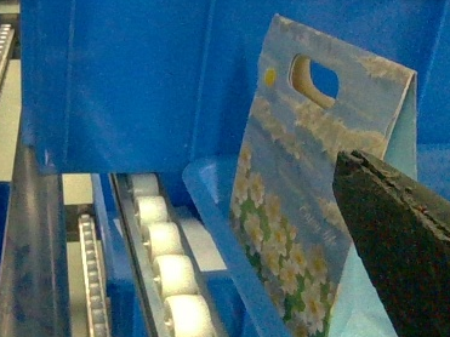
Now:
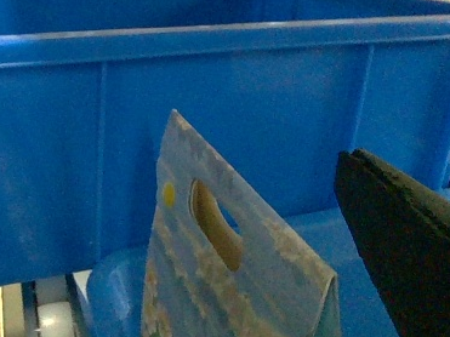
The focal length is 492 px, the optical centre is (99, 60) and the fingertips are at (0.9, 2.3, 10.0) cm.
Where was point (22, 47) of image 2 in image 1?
out of view
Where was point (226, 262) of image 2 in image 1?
[321, 106]
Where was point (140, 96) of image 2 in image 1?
[240, 18]
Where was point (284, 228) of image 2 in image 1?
[375, 58]
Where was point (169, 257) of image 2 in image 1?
[266, 130]
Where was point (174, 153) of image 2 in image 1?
[276, 44]
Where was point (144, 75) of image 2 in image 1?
[247, 0]
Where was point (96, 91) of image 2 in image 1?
[206, 8]
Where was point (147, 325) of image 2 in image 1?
[237, 198]
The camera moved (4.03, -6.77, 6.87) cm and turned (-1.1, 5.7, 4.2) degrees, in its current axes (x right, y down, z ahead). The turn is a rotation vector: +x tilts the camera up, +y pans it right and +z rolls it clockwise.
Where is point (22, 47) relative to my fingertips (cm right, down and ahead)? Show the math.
In image 1: out of view, so can't triangulate
Depth: about 26.7 cm
Right of the camera = (x - centre x) * depth / focal length = (22 - 99) * 26.7 / 492 = -4.2 cm
Down from the camera = (y - centre y) * depth / focal length = (47 - 60) * 26.7 / 492 = -0.7 cm
From the fingertips = (right, down, depth) - fingertips = (-4.2, -0.7, 26.7) - (0.9, 2.3, 10.0) = (-5.1, -3.0, 16.7) cm
Between the fingers? no
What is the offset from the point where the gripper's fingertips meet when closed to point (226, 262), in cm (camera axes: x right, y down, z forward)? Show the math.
In image 1: (321, 106)
Lens distortion: small
Corrected for the turn = (321, 106) rotated by (1.1, -5.7, -4.2) degrees = (267, 81)
Shift in y = 81 - 262 = -181 px
Pixels from centre = 81 - 60 = 21 px
Depth = (focal length * move down - pixels from centre * move ahead) / shift = (492 * (-6.77) - 21 * 6.87) / (-181) = (-3330.84 - 144.27) / (-181) = -3475.11 / (-181) = 19.2 cm
Right of the camera = (x - centre x) * depth / focal length = (226 - 99) * 19.2 / 492 = 5.0 cm
Down from the camera = (y - centre y) * depth / focal length = (262 - 60) * 19.2 / 492 = 7.9 cm
From the fingertips = (right, down, depth) - fingertips = (5.0, 7.9, 19.2) - (0.9, 2.3, 10.0) = (4.1, 5.6, 9.2) cm
Between the fingers? no
